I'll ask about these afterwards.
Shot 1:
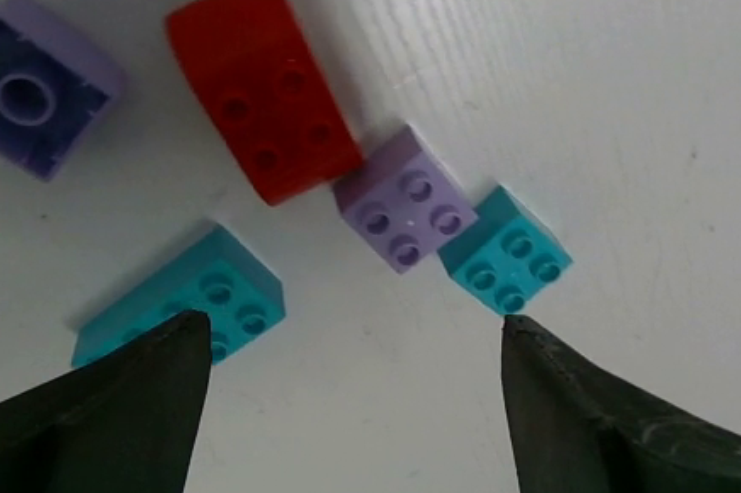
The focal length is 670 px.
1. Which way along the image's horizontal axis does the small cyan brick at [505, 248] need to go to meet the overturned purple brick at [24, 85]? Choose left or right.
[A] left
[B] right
A
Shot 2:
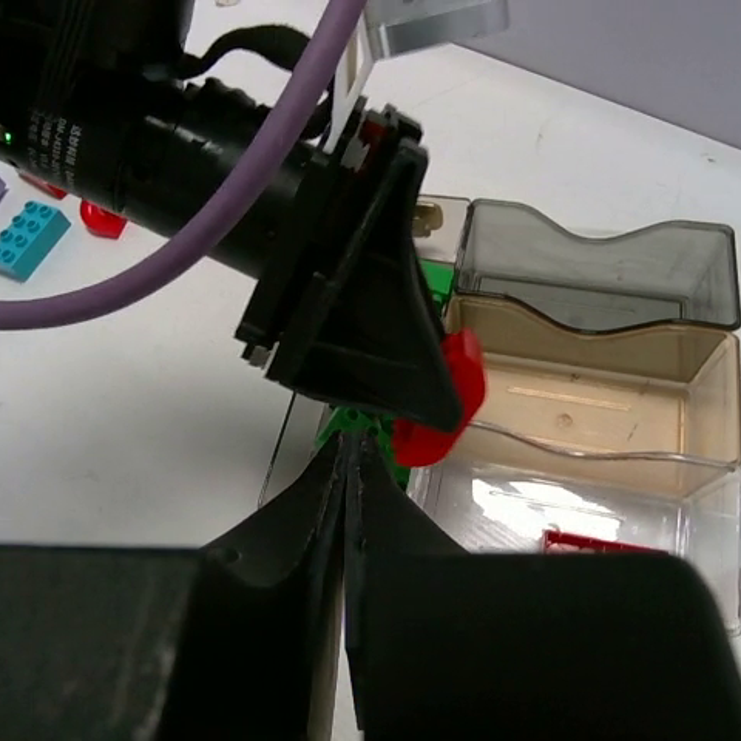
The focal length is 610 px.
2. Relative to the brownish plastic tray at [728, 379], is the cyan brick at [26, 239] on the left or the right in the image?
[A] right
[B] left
B
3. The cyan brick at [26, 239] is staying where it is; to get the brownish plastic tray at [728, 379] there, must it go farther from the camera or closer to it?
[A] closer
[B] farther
B
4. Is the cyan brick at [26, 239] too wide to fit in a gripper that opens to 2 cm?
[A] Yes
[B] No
A
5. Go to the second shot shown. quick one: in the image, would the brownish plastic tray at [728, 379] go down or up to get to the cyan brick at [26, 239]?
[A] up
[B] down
A
